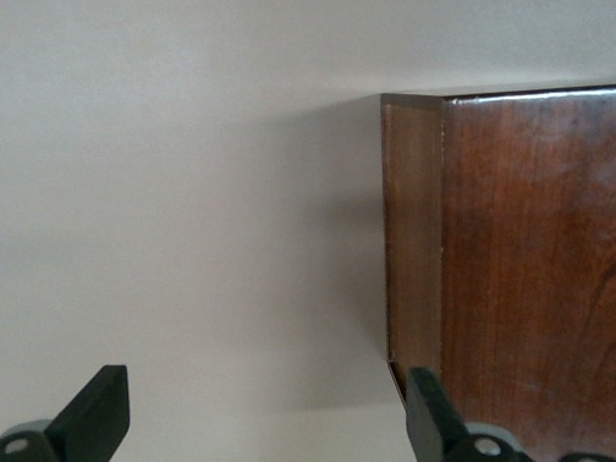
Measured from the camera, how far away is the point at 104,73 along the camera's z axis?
513 millimetres

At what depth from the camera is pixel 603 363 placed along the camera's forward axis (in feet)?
1.32

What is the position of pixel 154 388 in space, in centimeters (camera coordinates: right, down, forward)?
(-20.3, 20.7, 62.7)

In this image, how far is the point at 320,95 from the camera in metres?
0.53

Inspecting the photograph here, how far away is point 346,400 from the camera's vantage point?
64.8 centimetres

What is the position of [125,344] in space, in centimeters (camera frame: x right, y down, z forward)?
(-23.5, 14.5, 60.6)

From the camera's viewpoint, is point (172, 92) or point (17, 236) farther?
point (17, 236)

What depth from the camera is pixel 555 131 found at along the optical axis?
1.128 feet

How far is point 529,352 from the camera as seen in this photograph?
395 mm

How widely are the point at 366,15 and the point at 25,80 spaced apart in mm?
385

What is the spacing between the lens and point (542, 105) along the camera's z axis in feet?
1.11

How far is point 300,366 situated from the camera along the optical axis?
62.9cm

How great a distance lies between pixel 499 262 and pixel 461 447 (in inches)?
11.27

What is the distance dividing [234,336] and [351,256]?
0.601ft

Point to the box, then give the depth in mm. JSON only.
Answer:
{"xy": [561, 281], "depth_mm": 378}

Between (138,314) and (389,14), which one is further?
(138,314)

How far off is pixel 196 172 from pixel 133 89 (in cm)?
11.5

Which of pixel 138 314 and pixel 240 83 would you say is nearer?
pixel 240 83
